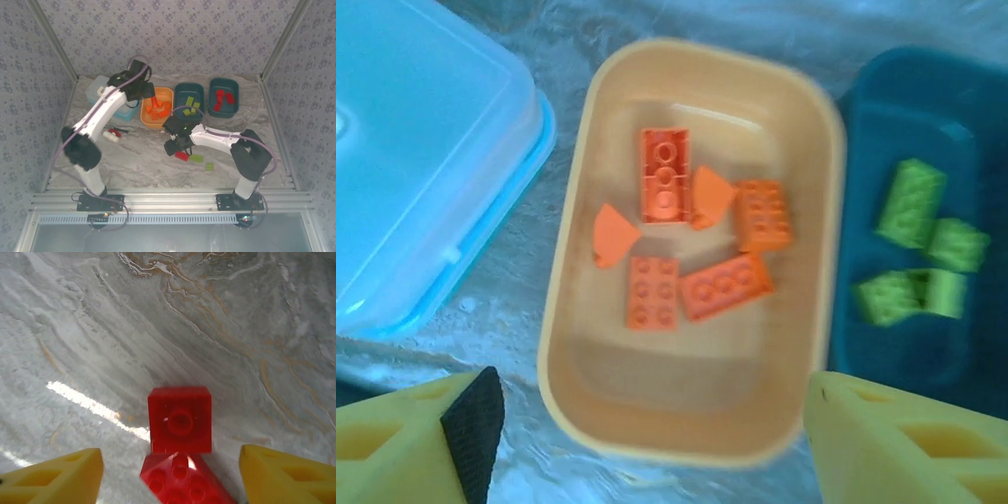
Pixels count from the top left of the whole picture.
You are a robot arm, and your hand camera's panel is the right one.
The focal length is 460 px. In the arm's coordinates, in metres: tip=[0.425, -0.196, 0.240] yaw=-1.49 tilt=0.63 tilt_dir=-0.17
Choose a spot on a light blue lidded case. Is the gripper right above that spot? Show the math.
Light blue lidded case: at (373, 192)
Spot straight below the gripper: (591, 331)
Error right in the picture ~ -0.096 m
Error up in the picture ~ 0.063 m
Picture right, in the arm's axes = (cos(yaw), sin(yaw)) = (cos(-1.49), sin(-1.49)) = (0.081, -0.997)
Picture up, in the arm's axes = (-sin(yaw), cos(yaw)) = (0.997, 0.081)
Move = error right * picture right + error up * picture up = -0.096 * (0.081, -0.997) + 0.063 * (0.997, 0.081) = (0.055, 0.101) m
Goal = tip + move = (0.425, -0.196) + (0.055, 0.101) = (0.480, -0.095) m
Length of the move = sqrt(0.055**2 + 0.101**2) = 0.115 m
Lined up (within 0.02 m)? 0.115 >= 0.02, so no
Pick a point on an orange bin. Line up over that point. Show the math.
Orange bin: at (571, 332)
Spot straight below the gripper: (591, 331)
Error right in the picture ~ -0.013 m
Error up in the picture ~ -0.001 m
Picture right, in the arm's axes = (cos(yaw), sin(yaw)) = (cos(-1.49), sin(-1.49)) = (0.081, -0.997)
Picture up, in the arm's axes = (-sin(yaw), cos(yaw)) = (0.997, 0.081)
Move = error right * picture right + error up * picture up = -0.013 * (0.081, -0.997) + (-0.001) * (0.997, 0.081) = (-0.002, 0.013) m
Goal = tip + move = (0.425, -0.196) + (-0.002, 0.013) = (0.423, -0.183) m
Length of the move = sqrt((-0.002)**2 + 0.013**2) = 0.013 m
Lined up to begin with (within 0.02 m)? 0.013 < 0.02, so yes
